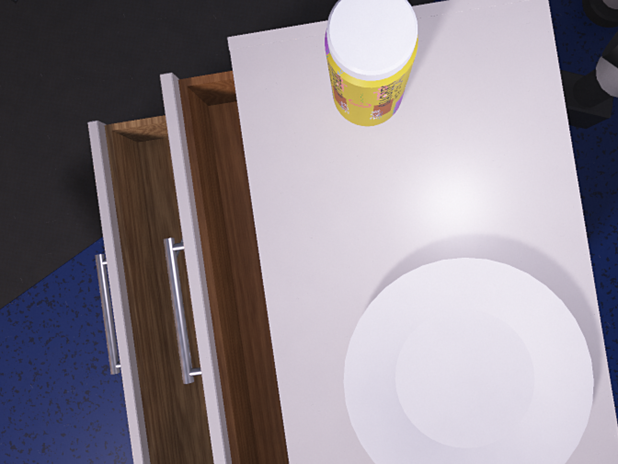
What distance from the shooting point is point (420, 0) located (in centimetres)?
165.6

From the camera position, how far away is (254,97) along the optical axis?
1.539 feet

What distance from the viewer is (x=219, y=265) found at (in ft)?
1.725

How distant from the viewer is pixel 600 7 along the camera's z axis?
0.926m

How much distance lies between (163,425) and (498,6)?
0.606 m

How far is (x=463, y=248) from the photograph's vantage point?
44.8cm

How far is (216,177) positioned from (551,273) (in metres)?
0.360

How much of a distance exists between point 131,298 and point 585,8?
974 mm

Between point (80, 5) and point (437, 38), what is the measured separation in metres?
1.705

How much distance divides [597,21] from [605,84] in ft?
1.572

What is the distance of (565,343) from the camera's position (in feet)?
1.395

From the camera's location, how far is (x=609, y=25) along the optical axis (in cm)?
94.3

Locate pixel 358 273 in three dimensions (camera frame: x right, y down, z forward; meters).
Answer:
(0.045, 0.038, 0.456)

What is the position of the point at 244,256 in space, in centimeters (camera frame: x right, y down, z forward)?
(-7.3, 2.8, 57.1)

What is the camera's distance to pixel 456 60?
45.2cm

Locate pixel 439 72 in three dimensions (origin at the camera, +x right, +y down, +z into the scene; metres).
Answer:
(0.119, -0.146, 0.453)

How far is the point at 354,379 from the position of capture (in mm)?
441

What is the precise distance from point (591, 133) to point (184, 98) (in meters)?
0.816
